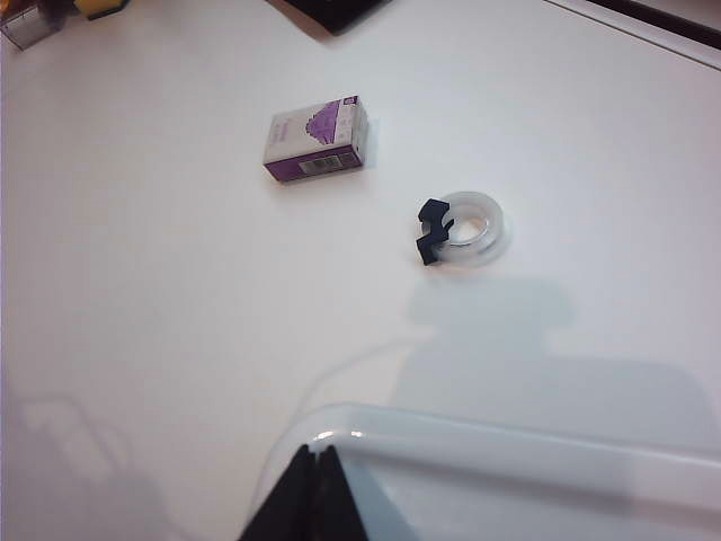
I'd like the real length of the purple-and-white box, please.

82 mm.

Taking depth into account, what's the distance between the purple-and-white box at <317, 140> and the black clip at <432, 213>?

118 mm.

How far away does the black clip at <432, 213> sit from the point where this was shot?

318 mm.

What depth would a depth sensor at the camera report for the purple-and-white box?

382 mm.

